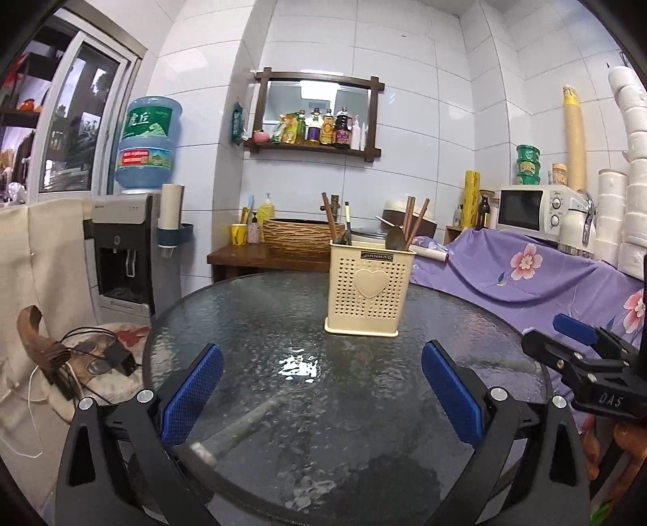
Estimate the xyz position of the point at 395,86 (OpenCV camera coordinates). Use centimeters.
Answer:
(46.3, -118.4, 120.8)

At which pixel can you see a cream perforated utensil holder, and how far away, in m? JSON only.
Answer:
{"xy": [370, 289], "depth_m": 0.405}

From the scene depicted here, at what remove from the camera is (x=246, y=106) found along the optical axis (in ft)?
3.686

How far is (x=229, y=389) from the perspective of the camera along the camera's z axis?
0.261 m

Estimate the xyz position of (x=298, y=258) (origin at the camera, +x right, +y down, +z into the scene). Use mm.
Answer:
(-102, -59, 1017)

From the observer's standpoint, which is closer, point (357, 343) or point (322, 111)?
point (357, 343)

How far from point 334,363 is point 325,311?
0.618 ft

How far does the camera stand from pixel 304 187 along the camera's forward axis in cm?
135.8

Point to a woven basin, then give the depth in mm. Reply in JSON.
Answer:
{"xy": [299, 240], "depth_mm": 1000}

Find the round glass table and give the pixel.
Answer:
(282, 404)

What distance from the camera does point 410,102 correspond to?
1.240 m

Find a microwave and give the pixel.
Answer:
(533, 211)

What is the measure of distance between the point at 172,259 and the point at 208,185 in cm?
35.4

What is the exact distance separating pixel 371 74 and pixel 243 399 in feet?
5.666

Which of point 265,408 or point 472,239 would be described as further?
point 472,239

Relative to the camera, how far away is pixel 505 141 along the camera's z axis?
1004 millimetres

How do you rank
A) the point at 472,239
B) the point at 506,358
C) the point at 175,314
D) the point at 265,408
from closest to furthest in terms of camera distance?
the point at 265,408
the point at 506,358
the point at 175,314
the point at 472,239

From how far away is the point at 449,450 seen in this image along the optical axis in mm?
181

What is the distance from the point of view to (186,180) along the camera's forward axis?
0.927m

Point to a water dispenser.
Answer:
(134, 242)

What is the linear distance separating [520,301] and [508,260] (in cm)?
24.2

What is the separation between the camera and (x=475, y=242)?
1101 mm
